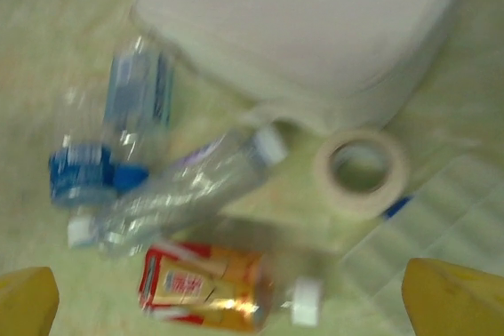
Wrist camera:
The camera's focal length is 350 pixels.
In a top-to-bottom list of what's in the photo, would the blue cap seen at (129, 177) be placed after the white cap seen at (307, 295)?
no

Suppose the blue cap seen at (129, 177) is pushed on its left side, camera view. Does it slide toward the white cap seen at (307, 295)?
yes

If I want a cropped picture showing the white cap seen at (307, 295) without the blue cap seen at (129, 177), should I cut from the left or right side?
left

